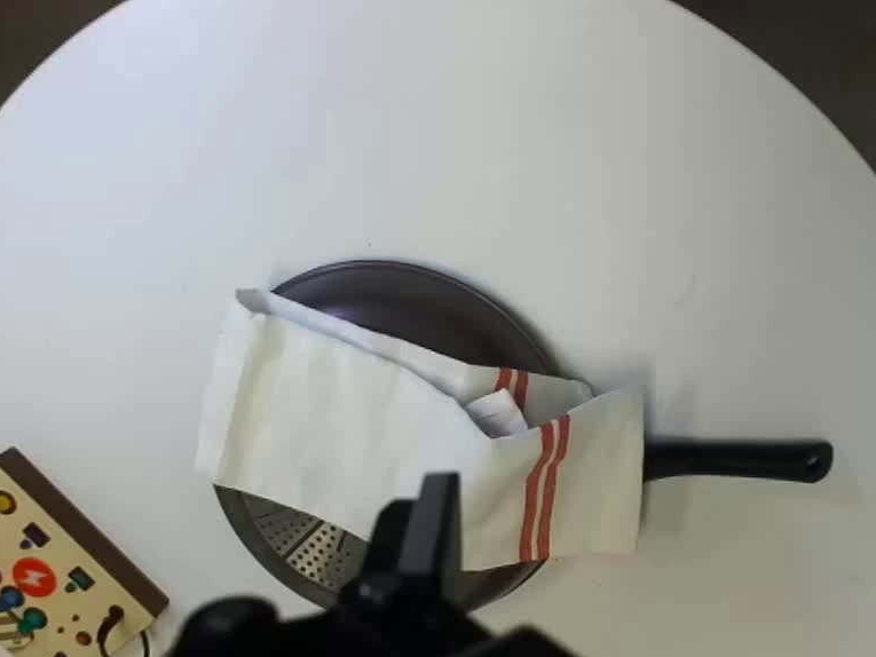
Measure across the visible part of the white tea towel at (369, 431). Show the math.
Real span: about 33.2 cm
Edge pixels: (208, 386), (639, 506)
Span in the image = sqrt((639 - 208)^2 + (506 - 386)^2) = 447 px
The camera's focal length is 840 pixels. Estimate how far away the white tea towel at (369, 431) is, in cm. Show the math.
Distance from the camera = focal length * real span / span in the image = 840 * 33.2 / 447 = 62.4 cm
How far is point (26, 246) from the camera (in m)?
0.68
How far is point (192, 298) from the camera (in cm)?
67.3
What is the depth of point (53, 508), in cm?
74.1
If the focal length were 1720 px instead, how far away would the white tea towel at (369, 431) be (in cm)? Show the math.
Distance from the camera = focal length * real span / span in the image = 1720 * 33.2 / 447 = 127.7 cm
